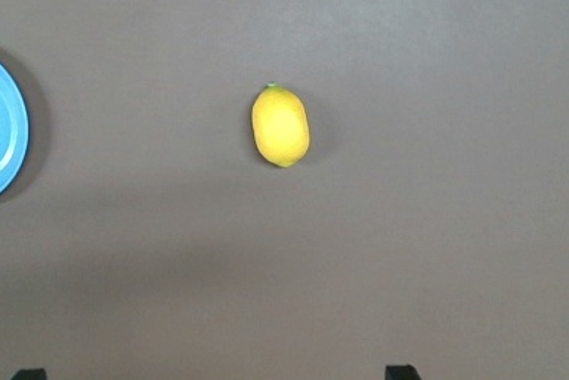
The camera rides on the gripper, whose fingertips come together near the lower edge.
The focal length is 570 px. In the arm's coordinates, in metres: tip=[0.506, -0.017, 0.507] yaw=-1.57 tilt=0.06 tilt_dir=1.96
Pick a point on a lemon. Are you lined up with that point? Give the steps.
Lemon: at (280, 126)
Where the gripper would land: (267, 157)
Offset right in the picture ≈ 0.016 m
Offset up in the picture ≈ 0.040 m
Picture right, in the arm's axes = (cos(yaw), sin(yaw)) = (cos(-1.57), sin(-1.57)) = (0.001, -1.000)
Picture up, in the arm's axes = (-sin(yaw), cos(yaw)) = (1.000, 0.001)
Move = offset right × picture right + offset up × picture up = 0.016 × (0.001, -1.000) + 0.040 × (1.000, 0.001) = (0.040, -0.016) m
Target = tip + move = (0.506, -0.017) + (0.040, -0.016) = (0.546, -0.033) m
Length of the move = √(0.040² + (-0.016)²) = 0.043 m
Lined up (within 0.02 m)? 0.043 ≥ 0.02, so no
